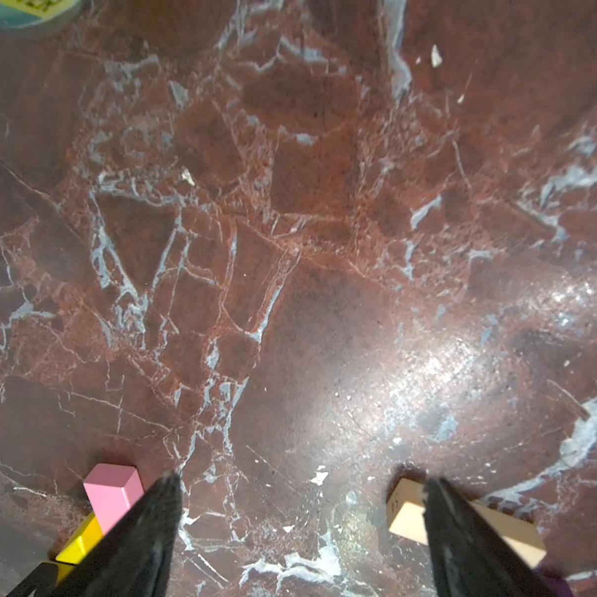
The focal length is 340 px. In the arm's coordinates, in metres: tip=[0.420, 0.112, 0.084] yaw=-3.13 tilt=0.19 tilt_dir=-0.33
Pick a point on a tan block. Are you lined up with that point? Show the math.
Tan block: pixel (516, 531)
Spot straight below the gripper: (332, 342)
Error right in the image ~ 0.104 m
Error up in the image ~ -0.092 m
Image right, in the arm's axes = (cos(yaw), sin(yaw)) = (cos(-3.13), sin(-3.13)) = (-1.000, -0.012)
Image up, in the arm's axes = (-sin(yaw), cos(yaw)) = (0.012, -1.000)
Move = error right * image right + error up * image up = 0.104 * (-1.000, -0.012) + (-0.092) * (0.012, -1.000) = (-0.105, 0.091) m
New position = tip + move = (0.420, 0.112) + (-0.105, 0.091) = (0.315, 0.203) m
Distance to move = sqrt((-0.105)**2 + 0.091**2) = 0.139 m
Lined up (within 0.02 m)? 0.139 >= 0.02, so no
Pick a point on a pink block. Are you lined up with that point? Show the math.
Pink block: pixel (112, 483)
Spot straight below the gripper: (332, 342)
Error right in the image ~ -0.136 m
Error up in the image ~ -0.102 m
Image right, in the arm's axes = (cos(yaw), sin(yaw)) = (cos(-3.13), sin(-3.13)) = (-1.000, -0.012)
Image up, in the arm's axes = (-sin(yaw), cos(yaw)) = (0.012, -1.000)
Move = error right * image right + error up * image up = -0.136 * (-1.000, -0.012) + (-0.102) * (0.012, -1.000) = (0.135, 0.104) m
New position = tip + move = (0.420, 0.112) + (0.135, 0.104) = (0.555, 0.216) m
Distance to move = sqrt(0.135**2 + 0.104**2) = 0.170 m
Lined up (within 0.02 m)? 0.170 >= 0.02, so no
